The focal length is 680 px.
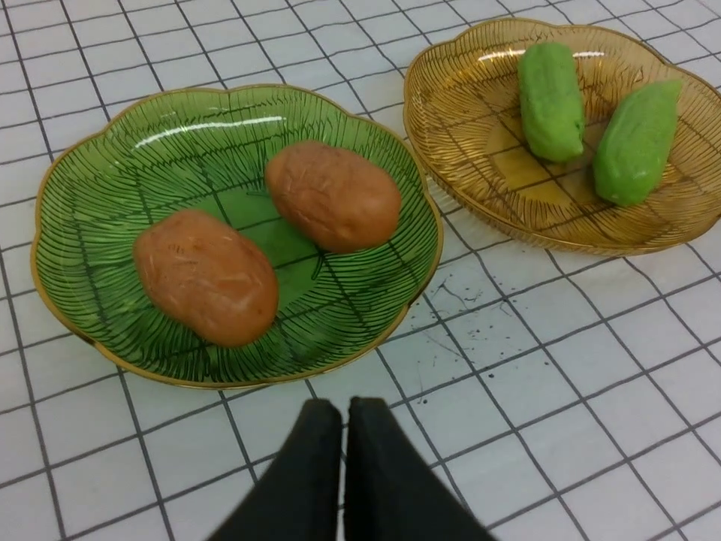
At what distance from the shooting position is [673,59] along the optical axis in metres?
0.632

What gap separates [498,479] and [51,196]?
0.310 meters

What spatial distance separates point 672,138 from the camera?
50.4cm

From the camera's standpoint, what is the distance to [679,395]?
41.2 centimetres

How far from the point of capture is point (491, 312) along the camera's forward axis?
0.437 meters

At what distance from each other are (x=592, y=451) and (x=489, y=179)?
0.214 m

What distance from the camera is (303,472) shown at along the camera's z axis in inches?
3.46

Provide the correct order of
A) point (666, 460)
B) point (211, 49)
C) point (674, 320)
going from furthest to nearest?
1. point (211, 49)
2. point (674, 320)
3. point (666, 460)

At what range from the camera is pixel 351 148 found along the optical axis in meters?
0.484

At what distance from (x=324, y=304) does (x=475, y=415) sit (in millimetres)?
113

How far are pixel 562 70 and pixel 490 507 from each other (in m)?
0.333

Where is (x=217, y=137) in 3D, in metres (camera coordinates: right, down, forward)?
(-0.104, -0.097, 0.491)

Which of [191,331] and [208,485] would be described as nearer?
[208,485]

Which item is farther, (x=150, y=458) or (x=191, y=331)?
(x=191, y=331)

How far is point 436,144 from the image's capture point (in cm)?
52.5

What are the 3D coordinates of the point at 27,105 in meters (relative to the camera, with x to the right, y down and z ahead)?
(-0.254, -0.126, 0.512)

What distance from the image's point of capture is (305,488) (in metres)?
0.084

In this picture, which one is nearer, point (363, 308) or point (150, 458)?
point (150, 458)

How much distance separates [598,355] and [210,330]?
0.236m

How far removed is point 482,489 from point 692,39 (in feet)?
1.668

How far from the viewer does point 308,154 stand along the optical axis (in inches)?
16.71

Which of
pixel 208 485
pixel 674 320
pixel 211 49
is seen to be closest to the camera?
pixel 208 485

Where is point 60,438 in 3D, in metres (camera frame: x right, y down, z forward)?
(-0.159, 0.089, 0.355)
